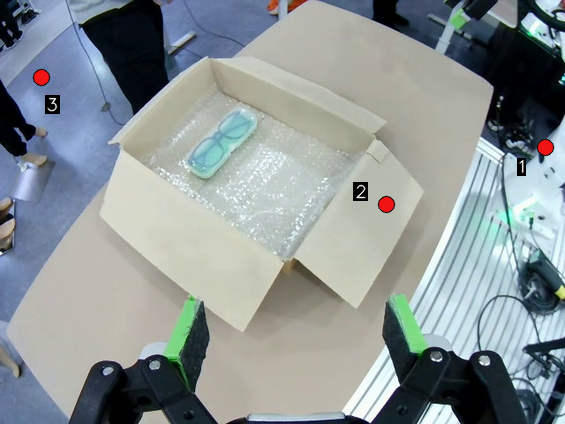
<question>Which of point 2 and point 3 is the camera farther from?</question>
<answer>point 3</answer>
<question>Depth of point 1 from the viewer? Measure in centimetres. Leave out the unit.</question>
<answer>56.7</answer>
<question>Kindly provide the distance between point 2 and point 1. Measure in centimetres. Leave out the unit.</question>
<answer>49.4</answer>
